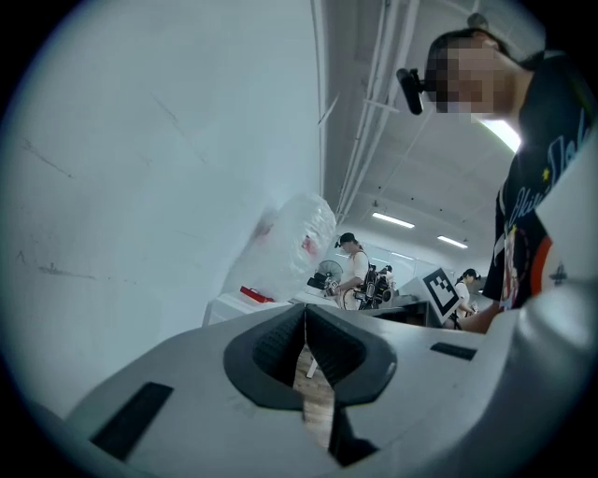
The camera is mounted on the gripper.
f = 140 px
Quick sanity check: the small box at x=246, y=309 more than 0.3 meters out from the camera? yes
